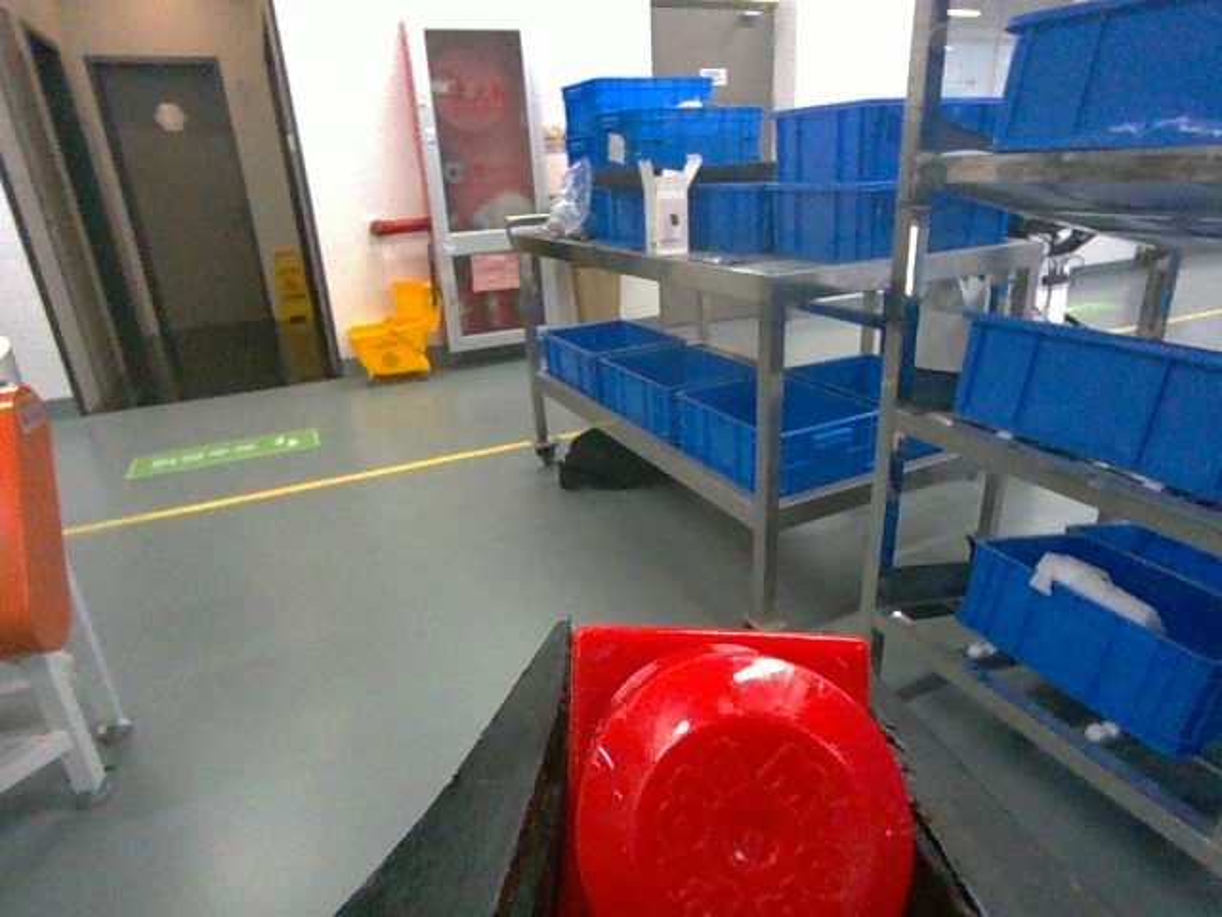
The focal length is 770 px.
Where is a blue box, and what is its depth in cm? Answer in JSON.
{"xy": [1152, 682], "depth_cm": 113.5}
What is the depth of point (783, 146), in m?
1.830
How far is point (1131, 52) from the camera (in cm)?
94.5
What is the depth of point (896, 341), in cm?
133.1
